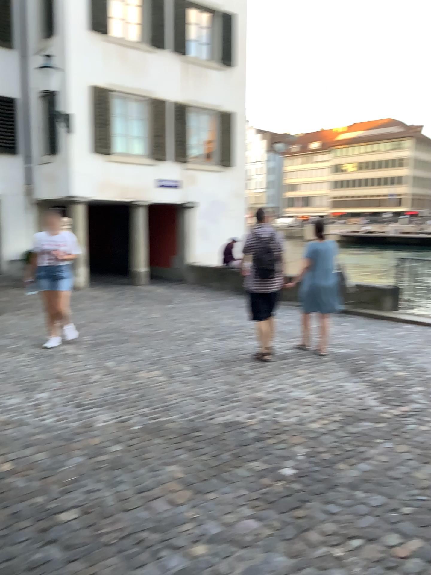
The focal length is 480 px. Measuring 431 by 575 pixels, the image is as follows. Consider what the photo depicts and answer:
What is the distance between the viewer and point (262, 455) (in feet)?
10.0

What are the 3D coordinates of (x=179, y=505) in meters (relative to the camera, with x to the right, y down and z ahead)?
(-0.18, 1.16, 2.49)

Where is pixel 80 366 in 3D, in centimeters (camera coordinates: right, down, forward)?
(-137, 87, 490)

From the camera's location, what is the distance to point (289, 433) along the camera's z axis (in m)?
3.41

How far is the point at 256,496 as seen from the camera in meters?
2.59

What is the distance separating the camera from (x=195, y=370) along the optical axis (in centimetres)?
492

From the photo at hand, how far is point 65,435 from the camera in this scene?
3295 millimetres

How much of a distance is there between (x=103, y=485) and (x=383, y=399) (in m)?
2.57

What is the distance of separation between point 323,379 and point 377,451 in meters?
1.55

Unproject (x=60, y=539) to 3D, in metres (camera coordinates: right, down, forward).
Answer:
(-0.71, 1.19, 2.21)

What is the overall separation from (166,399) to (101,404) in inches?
21.1

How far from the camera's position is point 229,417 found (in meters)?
3.68

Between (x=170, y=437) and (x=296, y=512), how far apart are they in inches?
43.7

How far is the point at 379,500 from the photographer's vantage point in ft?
8.46

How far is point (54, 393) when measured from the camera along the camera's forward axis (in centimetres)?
412

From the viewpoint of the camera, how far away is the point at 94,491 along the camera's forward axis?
261 cm
